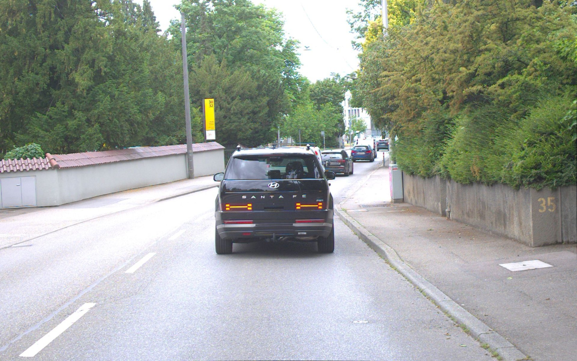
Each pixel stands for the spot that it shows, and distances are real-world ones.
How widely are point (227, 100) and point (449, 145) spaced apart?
178 feet

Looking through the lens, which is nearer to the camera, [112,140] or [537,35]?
[537,35]

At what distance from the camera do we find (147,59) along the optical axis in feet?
166

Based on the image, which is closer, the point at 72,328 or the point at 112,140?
the point at 72,328

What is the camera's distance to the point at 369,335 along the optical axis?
8.94 metres

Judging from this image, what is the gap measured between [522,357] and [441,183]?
53.5 ft

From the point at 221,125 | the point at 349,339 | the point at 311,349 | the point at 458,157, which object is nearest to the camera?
the point at 311,349

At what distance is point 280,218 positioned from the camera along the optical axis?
15.2m

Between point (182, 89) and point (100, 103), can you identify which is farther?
point (182, 89)

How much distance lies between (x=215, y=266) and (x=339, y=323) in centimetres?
518

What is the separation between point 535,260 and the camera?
13150 millimetres

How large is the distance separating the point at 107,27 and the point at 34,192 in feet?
33.1

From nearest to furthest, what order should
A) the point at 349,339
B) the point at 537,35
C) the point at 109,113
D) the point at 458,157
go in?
the point at 349,339, the point at 537,35, the point at 458,157, the point at 109,113

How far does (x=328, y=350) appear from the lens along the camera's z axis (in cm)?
820

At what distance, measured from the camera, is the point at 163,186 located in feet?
156

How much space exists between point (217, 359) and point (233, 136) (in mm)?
69704

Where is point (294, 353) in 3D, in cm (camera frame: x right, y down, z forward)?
(6, 139, 820)

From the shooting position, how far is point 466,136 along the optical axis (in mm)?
19809

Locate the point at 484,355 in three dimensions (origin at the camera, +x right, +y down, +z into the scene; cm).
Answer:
(154, 138, 801)

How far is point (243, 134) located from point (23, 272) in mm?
62966

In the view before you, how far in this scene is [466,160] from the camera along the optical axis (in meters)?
19.1

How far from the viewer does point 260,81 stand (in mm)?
77410

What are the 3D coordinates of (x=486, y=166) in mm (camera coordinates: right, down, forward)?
(3246, -169, 16764)
